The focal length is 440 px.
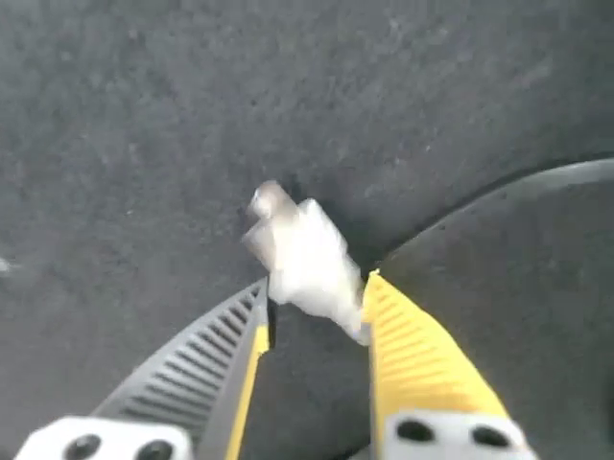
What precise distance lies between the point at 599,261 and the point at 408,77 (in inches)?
2.87

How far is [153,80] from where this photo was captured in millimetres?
102

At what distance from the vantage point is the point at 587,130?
0.101 meters

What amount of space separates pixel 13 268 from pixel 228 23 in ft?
0.323

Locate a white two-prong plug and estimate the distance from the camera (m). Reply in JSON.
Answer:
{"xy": [305, 257], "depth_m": 0.113}

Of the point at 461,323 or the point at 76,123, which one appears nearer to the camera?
the point at 76,123

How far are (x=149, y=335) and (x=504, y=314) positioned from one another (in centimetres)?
11.0

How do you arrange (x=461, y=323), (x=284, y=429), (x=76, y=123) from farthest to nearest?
(x=284, y=429) → (x=461, y=323) → (x=76, y=123)

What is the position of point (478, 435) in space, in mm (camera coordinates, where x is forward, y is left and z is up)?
(74, -31, -35)

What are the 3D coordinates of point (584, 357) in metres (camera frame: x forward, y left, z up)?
(0.134, -0.088, -0.041)

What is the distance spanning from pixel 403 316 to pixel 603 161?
6.0cm

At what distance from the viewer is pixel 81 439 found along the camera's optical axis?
6.9 centimetres

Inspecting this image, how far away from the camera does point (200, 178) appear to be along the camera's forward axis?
114mm

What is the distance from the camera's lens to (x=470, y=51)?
9.5 centimetres

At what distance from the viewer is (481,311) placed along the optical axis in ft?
0.421

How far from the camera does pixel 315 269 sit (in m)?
0.114

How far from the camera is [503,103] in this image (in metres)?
0.099

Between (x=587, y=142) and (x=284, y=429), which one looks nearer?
(x=587, y=142)
